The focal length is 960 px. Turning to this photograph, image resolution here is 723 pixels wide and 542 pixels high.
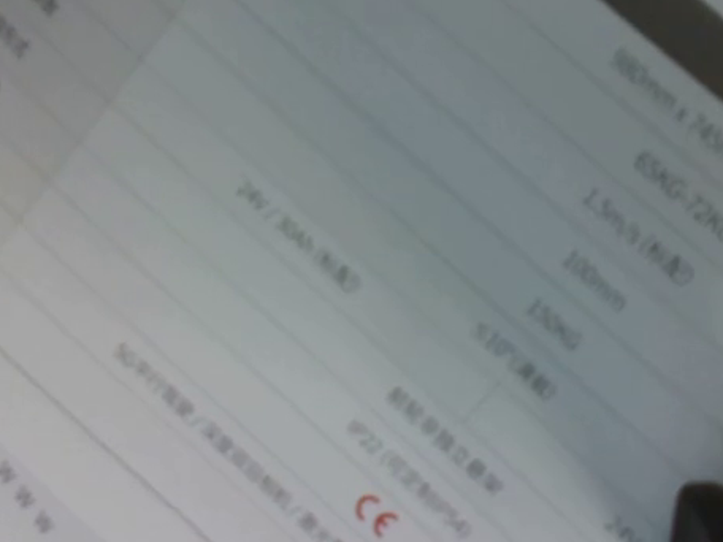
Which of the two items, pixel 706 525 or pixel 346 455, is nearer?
pixel 706 525

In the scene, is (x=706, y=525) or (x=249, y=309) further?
(x=249, y=309)

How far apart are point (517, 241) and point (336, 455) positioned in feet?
0.141

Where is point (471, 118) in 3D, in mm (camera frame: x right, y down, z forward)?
(16, -23, 143)

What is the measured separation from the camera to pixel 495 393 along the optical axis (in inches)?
5.57

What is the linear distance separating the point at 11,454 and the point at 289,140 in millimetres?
74

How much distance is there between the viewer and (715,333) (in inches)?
5.27

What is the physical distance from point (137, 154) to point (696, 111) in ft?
0.284

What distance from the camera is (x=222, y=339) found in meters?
0.154

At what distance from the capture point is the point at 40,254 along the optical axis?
0.164 metres

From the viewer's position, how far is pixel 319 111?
0.150 metres

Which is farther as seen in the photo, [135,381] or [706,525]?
[135,381]

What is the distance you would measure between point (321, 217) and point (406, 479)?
0.139ft

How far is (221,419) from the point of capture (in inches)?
6.06

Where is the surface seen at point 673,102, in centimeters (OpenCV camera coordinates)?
(4.4, -2.4, 13.7)

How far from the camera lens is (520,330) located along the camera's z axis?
0.141 metres

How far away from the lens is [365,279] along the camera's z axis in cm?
14.7

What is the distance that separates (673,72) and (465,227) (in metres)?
0.036

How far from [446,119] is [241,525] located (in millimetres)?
72

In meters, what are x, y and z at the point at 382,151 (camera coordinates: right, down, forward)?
(0.003, -0.018, 0.147)

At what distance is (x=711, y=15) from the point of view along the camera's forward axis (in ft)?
0.446
